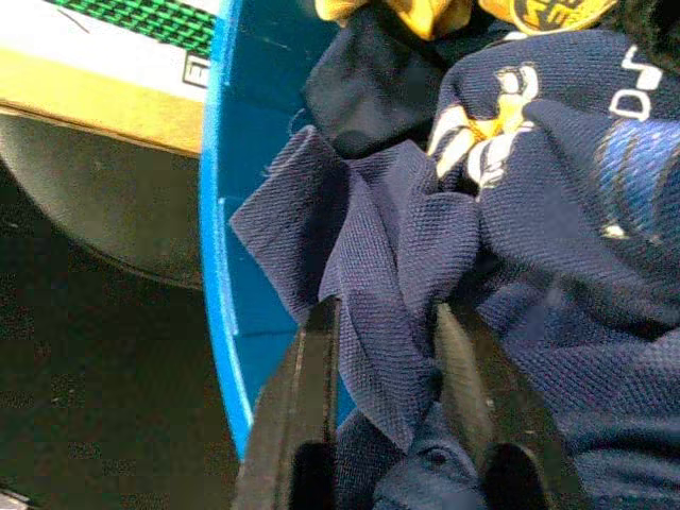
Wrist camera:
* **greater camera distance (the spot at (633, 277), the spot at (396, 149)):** spot at (396, 149)
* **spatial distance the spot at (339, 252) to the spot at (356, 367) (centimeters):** 3
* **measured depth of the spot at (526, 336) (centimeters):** 10
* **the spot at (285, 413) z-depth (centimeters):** 7
